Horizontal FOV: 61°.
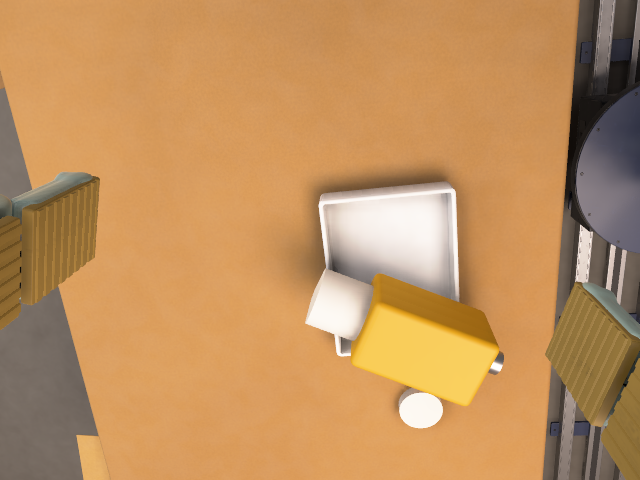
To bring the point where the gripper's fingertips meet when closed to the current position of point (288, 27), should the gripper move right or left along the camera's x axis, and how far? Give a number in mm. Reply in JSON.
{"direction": "left", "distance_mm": 57}

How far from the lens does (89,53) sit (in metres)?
0.949

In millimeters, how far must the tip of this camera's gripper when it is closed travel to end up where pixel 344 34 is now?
794

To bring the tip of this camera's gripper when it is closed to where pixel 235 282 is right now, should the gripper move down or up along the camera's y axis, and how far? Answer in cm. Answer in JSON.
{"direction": "down", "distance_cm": 7.4}

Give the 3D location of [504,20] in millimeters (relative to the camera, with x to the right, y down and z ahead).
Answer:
(302, -359, 893)

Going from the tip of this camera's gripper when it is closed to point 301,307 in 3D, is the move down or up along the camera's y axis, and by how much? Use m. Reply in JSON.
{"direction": "down", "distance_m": 0.126}

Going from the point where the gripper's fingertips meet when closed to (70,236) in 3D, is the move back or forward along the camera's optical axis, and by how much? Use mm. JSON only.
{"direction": "back", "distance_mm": 22}

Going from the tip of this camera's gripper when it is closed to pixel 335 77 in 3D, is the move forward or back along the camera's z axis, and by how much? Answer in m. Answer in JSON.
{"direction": "forward", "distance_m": 0.734}

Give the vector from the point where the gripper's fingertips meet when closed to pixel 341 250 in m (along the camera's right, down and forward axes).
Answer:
(0.037, 0.010, 0.839)

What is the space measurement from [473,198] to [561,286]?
1.035 meters

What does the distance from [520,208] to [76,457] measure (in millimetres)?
2074

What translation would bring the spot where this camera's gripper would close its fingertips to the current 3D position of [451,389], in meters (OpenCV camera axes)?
(0.217, 0.240, 0.710)

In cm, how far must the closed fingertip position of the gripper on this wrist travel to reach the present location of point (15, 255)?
10.4

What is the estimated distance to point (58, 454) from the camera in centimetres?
223.8

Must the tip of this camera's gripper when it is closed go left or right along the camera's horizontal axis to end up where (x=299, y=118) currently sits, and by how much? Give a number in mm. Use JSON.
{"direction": "left", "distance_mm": 40}

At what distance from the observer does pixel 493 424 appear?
3.836 ft

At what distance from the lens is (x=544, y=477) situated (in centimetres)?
213.6

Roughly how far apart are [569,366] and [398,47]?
81.5cm

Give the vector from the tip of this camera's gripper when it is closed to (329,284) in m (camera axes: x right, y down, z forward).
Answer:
(0.012, 0.065, 0.723)

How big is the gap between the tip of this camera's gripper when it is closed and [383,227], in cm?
82.6
